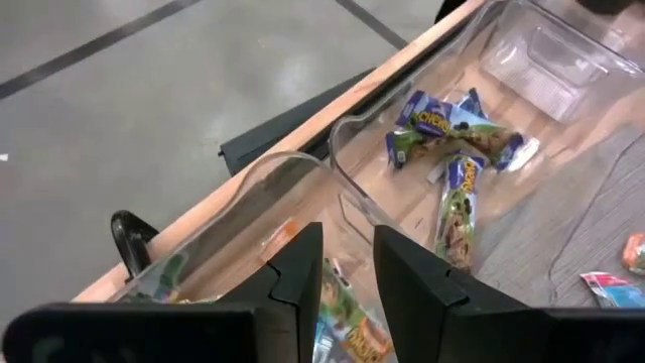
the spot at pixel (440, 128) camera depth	31.7 cm.
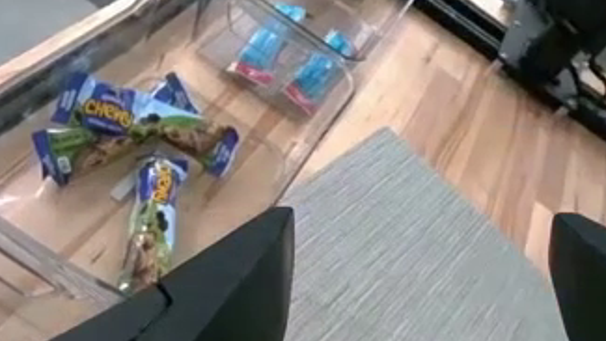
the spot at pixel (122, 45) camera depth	52.8 cm.
